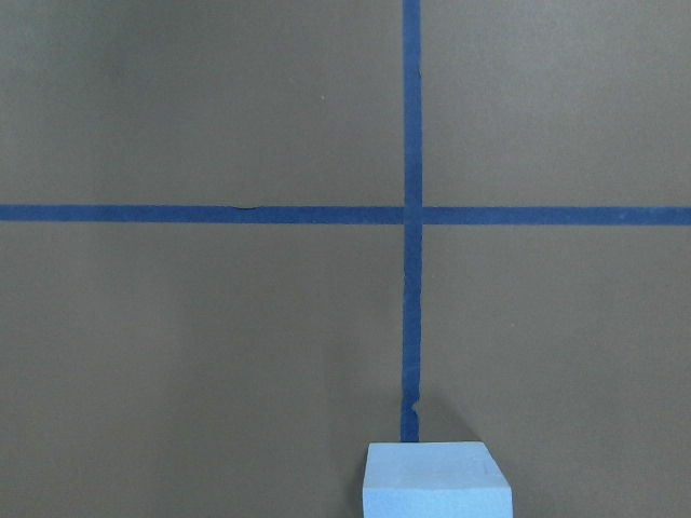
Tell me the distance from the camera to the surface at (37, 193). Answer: 292 mm
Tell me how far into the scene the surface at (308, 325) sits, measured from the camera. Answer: 274 mm
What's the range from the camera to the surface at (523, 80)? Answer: 270 mm
